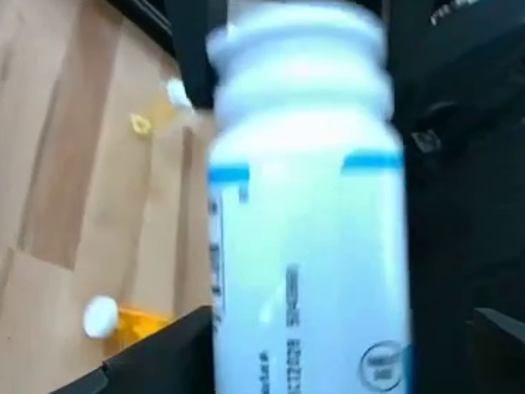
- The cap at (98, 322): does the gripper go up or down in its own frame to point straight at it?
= down
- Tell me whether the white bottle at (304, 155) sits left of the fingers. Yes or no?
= yes
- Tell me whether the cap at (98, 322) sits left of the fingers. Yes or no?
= yes
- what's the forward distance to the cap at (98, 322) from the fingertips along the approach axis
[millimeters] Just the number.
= 179
